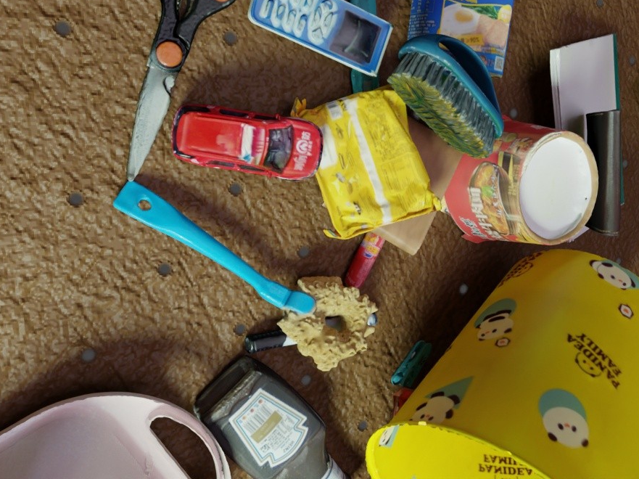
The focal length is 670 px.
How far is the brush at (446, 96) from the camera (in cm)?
58.4
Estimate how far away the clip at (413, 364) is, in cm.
68.6
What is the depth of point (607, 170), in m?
0.670
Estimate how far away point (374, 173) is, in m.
0.563
